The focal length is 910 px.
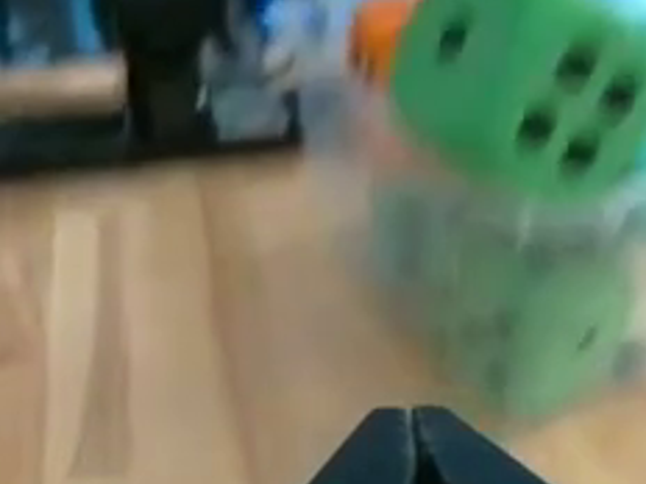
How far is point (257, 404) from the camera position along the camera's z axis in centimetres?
46.7

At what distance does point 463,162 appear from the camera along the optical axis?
346 millimetres

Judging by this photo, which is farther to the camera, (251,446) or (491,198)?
(251,446)

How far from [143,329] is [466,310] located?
0.626ft

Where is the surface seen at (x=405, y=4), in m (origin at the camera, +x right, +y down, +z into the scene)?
(0.042, -0.121, 0.472)

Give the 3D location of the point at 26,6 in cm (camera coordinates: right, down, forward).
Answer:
(-91.2, -72.0, 285.3)

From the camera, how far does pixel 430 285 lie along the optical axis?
462mm

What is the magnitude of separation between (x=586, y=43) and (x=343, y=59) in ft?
0.55

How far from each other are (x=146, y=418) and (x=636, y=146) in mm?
270

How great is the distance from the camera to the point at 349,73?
451 millimetres

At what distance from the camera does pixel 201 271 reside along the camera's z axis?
1.844ft

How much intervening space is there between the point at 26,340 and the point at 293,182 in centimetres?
22.0

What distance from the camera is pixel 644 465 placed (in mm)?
429

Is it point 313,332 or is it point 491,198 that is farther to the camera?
point 313,332

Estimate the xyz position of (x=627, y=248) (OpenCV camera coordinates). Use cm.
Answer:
(13.5, 0.3, 40.0)

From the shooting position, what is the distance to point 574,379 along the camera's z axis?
17.71 inches

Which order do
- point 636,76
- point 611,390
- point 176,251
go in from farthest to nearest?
point 176,251 → point 611,390 → point 636,76

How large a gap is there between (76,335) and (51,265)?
0.240 ft

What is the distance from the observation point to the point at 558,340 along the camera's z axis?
427mm

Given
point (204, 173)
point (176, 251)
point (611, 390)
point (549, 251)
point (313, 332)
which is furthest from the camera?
point (204, 173)

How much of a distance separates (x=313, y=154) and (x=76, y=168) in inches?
6.67

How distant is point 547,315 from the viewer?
414 mm
